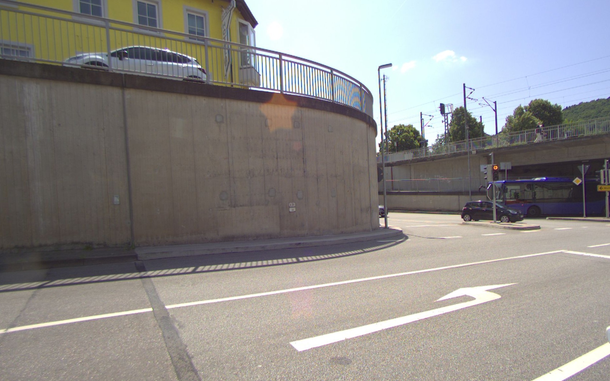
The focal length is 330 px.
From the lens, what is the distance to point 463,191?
110 ft

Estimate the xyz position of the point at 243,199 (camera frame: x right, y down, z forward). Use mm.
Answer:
(-1838, 247, 9943)

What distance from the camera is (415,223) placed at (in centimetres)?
2070

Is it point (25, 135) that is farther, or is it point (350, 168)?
point (350, 168)

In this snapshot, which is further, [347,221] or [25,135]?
[347,221]

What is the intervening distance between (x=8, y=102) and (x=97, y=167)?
2075mm

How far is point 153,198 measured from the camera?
858cm

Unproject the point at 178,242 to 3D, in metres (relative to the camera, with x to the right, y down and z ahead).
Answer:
(-3.42, 1.35, 8.90)

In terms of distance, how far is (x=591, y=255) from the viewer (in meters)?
8.64

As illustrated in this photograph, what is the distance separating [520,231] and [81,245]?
1603cm

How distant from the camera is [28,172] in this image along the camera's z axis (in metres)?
7.26

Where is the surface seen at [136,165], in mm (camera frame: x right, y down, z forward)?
(-4295, -604, 8393)

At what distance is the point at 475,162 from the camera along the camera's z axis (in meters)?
35.7

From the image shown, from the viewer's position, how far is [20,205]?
7201 mm

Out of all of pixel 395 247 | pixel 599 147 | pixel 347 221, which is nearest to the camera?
pixel 395 247

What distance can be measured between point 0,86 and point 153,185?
11.8 ft

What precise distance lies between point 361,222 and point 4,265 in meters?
10.9

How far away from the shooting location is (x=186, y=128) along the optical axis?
9096 millimetres

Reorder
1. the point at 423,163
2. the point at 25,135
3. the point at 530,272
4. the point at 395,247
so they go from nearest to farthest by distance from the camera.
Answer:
the point at 530,272 → the point at 25,135 → the point at 395,247 → the point at 423,163

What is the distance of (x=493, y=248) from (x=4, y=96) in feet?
41.5

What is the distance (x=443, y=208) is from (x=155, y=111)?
3220 cm

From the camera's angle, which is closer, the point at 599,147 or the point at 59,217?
the point at 59,217

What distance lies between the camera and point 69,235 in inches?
301
